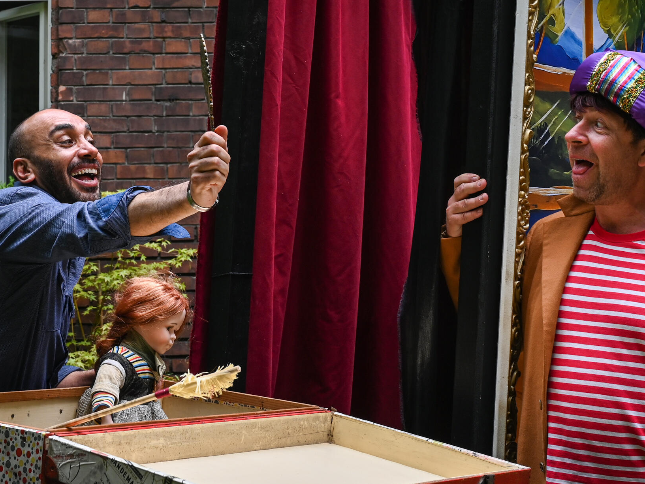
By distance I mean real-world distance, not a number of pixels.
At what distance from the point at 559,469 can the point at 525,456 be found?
8cm

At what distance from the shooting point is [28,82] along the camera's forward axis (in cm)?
640

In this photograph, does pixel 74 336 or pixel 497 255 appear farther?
pixel 74 336

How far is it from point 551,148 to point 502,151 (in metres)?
0.42

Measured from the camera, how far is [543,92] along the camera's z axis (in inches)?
107

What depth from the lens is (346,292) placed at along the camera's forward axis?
290 cm

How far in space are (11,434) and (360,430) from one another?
0.72 m

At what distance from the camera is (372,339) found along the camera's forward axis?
119 inches

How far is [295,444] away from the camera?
2.16 metres

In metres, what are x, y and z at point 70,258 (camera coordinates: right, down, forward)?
(-0.65, 0.04, 2.64)

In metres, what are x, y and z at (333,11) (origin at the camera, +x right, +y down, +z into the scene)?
(0.03, -0.64, 2.81)

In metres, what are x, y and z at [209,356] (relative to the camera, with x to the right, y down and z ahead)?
(-0.30, 0.30, 2.74)

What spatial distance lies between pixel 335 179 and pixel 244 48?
0.45 metres

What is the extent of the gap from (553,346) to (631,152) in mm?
468

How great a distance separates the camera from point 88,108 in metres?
5.92

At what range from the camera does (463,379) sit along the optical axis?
246 centimetres

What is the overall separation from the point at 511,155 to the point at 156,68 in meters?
3.86

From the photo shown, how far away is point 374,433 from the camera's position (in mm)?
2130

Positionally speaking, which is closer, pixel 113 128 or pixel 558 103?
pixel 558 103

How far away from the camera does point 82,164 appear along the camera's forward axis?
288 cm

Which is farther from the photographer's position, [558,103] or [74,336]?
[74,336]
